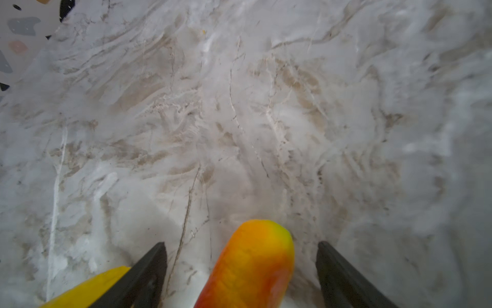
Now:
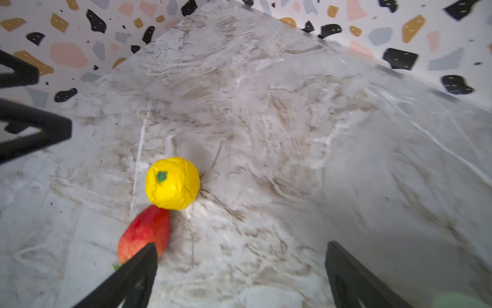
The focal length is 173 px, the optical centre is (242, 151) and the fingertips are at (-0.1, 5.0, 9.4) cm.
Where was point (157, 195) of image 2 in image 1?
out of view
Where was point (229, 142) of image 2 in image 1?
[205, 188]
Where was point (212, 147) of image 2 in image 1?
[173, 206]
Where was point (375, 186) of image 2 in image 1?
out of view
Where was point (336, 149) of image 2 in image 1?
[475, 165]
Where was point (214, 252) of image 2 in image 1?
out of view
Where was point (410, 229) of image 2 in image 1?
out of view
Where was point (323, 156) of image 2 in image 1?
[440, 192]
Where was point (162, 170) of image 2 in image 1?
out of view
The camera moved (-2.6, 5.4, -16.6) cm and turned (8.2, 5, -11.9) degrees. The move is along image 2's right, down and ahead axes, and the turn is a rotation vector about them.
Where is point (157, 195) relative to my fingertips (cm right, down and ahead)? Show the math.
In image 1: out of view, so can't triangulate
Depth by eye ~ 20.9 cm
Right of the camera ~ -10.3 cm
Down from the camera ~ 5.0 cm
Offset = (right, down, depth) - fingertips = (-10.3, 5.0, 20.9) - (-0.1, 5.0, 9.4) = (-10.2, 0.0, 11.5) cm
Would closing now pinch that exact spot? no
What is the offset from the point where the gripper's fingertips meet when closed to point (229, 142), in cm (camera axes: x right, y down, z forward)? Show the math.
In image 1: (205, 188)
Lens distortion: small
Corrected for the turn = (205, 188) rotated by (-8.2, -5, 11.9) degrees = (177, 205)
Parallax in y = 205 - 142 = 63 px
Pixels from centre = 205 - 151 = 54 px
Depth = (focal length * move down - pixels from centre * move ahead) / parallax = (173 * 5.4 - 54 * (-16.6)) / 63 = (934.2 - (-896.4)) / 63 = 1830.6 / 63 = 29.1 cm
Right of the camera = (x - centre x) * depth / focal length = (229 - 242) * 29.1 / 173 = -2.2 cm
Down from the camera = (y - centre y) * depth / focal length = (142 - 151) * 29.1 / 173 = -1.5 cm
Offset = (right, down, depth) - fingertips = (-2.2, -1.5, 29.1) - (-0.1, 5.0, 9.4) = (-2.1, -6.5, 19.7) cm
Would closing now pinch that exact spot? no
